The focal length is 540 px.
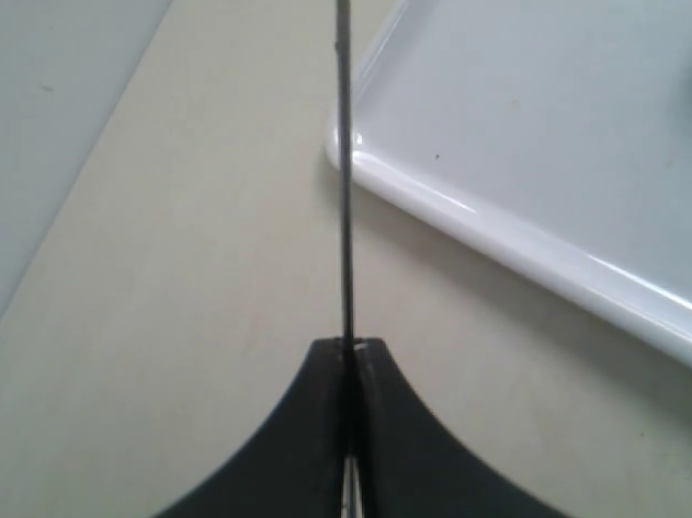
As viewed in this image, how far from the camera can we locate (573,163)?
0.195 m

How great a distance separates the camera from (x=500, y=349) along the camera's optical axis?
7.45 inches

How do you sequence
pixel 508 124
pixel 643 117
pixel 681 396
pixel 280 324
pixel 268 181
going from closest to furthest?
pixel 681 396 < pixel 643 117 < pixel 508 124 < pixel 280 324 < pixel 268 181

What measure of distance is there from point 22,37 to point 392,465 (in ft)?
1.163

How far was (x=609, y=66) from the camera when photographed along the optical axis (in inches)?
7.80

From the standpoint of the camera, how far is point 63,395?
0.306 metres

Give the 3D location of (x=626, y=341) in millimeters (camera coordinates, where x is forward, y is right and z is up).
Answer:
(170, 87, -25)

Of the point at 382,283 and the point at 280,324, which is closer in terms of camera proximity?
the point at 382,283

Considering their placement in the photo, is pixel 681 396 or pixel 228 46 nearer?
pixel 681 396

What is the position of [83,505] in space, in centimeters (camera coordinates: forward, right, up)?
(27.2, -12.8, -12.0)

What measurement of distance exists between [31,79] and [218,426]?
0.246 meters

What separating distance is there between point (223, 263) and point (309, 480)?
0.213m

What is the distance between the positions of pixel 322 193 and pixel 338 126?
0.032 meters

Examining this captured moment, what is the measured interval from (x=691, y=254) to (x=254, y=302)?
17.3 cm

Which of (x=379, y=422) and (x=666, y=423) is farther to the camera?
(x=666, y=423)

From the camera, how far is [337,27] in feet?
0.892

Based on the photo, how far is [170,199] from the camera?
0.309 meters

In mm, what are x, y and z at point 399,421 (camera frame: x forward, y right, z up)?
(84, 8, -25)

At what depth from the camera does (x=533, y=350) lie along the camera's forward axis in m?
0.183

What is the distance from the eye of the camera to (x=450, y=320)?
7.93 inches

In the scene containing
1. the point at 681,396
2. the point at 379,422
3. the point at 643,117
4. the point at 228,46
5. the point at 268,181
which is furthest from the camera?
the point at 228,46

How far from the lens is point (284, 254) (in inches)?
9.94

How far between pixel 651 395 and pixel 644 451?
0.053 ft
